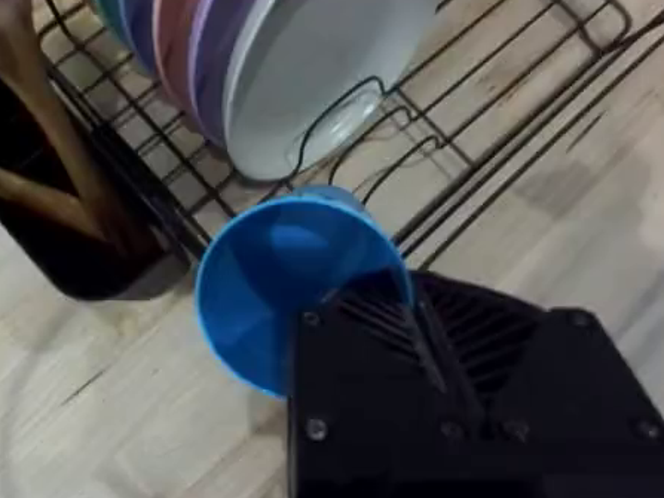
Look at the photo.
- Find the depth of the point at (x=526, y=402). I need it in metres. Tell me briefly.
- Close to 0.135 m.
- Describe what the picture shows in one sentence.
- A black gripper is at a blue cup beside a wire dish rack holding colourful plates, with wooden utensils in a dark holder, all on a light wood-look surface.
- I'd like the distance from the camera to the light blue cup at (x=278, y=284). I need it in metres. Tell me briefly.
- Estimated at 0.208 m.
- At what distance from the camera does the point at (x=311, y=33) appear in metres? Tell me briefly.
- About 0.301 m from the camera.
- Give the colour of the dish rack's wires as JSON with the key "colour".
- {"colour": "black"}
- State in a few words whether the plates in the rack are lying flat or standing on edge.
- Standing on edge
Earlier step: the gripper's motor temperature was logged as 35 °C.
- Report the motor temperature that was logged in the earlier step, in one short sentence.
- The logged motor temperature was 35 °C.
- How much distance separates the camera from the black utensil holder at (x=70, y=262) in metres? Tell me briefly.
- 0.249 m from the camera.
